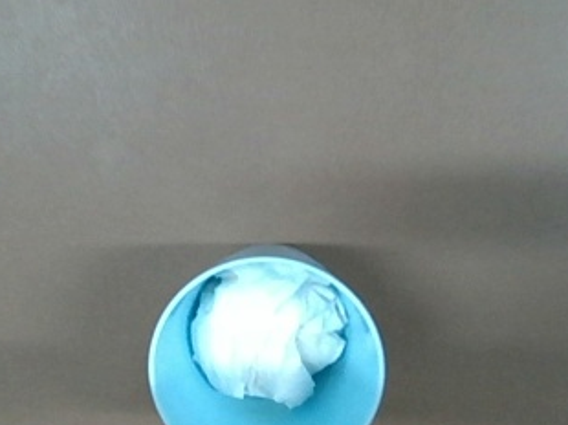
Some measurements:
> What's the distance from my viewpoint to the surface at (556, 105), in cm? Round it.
30
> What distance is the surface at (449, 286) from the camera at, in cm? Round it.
31
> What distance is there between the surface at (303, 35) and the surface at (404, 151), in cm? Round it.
6
